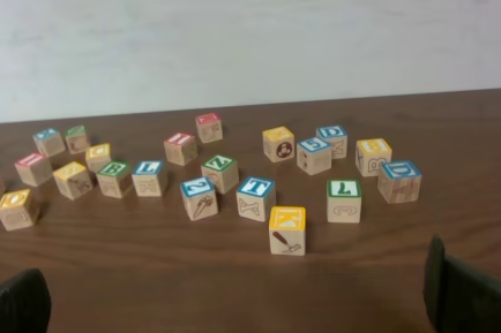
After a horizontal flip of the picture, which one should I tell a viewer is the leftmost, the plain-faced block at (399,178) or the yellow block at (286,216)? the plain-faced block
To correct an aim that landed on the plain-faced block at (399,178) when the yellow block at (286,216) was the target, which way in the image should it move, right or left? left
